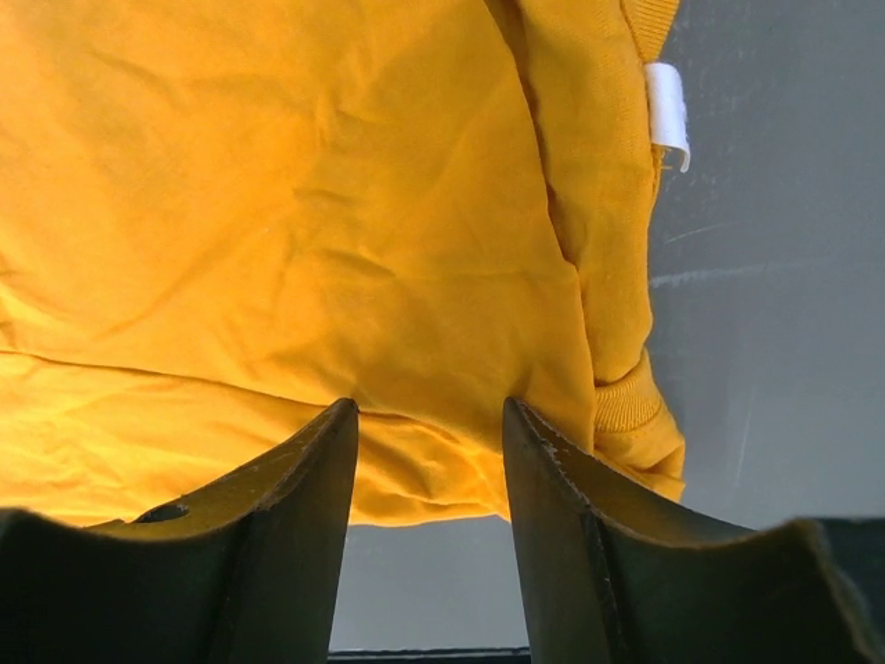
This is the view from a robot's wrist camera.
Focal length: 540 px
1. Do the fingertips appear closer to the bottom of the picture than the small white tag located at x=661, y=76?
yes
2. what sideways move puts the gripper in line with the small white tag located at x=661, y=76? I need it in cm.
right 4
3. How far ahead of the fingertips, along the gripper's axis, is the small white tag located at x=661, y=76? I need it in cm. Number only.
2
